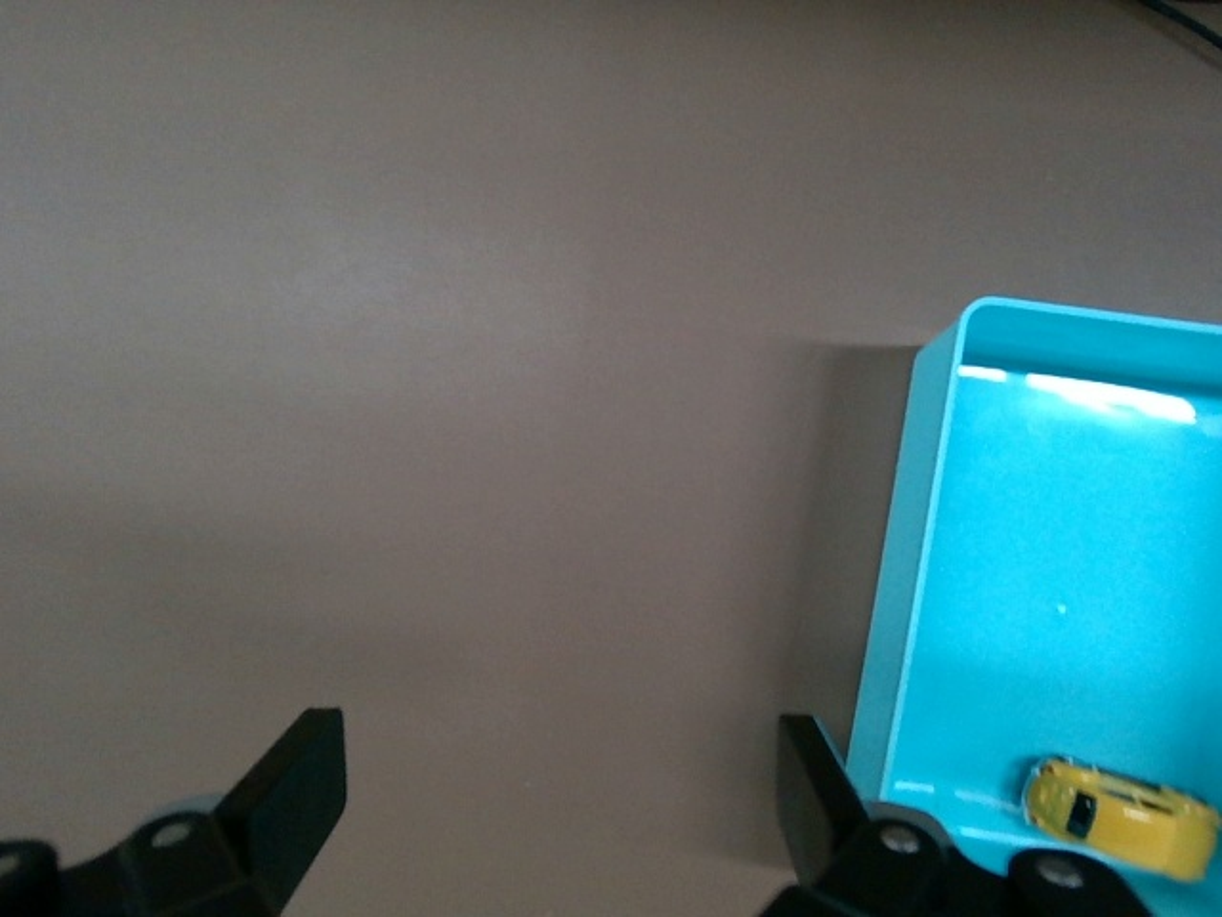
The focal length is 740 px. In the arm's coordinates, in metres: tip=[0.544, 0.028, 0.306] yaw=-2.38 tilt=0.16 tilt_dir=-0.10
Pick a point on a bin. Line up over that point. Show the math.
Bin: pixel (919, 574)
Where the gripper would land: (644, 555)
Error right in the picture ≈ 0.144 m
Error up in the picture ≈ 0.001 m
Picture right, in the arm's axes = (cos(yaw), sin(yaw)) = (cos(-2.38), sin(-2.38)) = (-0.724, -0.690)
Picture up, in the arm's axes = (-sin(yaw), cos(yaw)) = (0.690, -0.724)
Move = error right · picture right + error up · picture up = 0.144 · (-0.724, -0.690) + 0.001 · (0.690, -0.724) = (-0.104, -0.100) m
Target = tip + move = (0.544, 0.028) + (-0.104, -0.100) = (0.440, -0.072) m
Length of the move = √((-0.104)² + (-0.100)²) = 0.144 m
Already lined up (within 0.02 m)? 0.144 ≥ 0.02, so no
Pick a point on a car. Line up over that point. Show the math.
Car: pixel (1119, 814)
Where the gripper would land: (644, 555)
Error right in the picture ≈ 0.274 m
Error up in the picture ≈ -0.147 m
Picture right, in the arm's axes = (cos(yaw), sin(yaw)) = (cos(-2.38), sin(-2.38)) = (-0.724, -0.690)
Picture up, in the arm's axes = (-sin(yaw), cos(yaw)) = (0.690, -0.724)
Move = error right · picture right + error up · picture up = 0.274 · (-0.724, -0.690) + (-0.147) · (0.690, -0.724) = (-0.300, -0.083) m
Target = tip + move = (0.544, 0.028) + (-0.300, -0.083) = (0.244, -0.055) m
Length of the move = √((-0.300)² + (-0.083)²) = 0.311 m
Already lined up (within 0.02 m)? 0.311 ≥ 0.02, so no
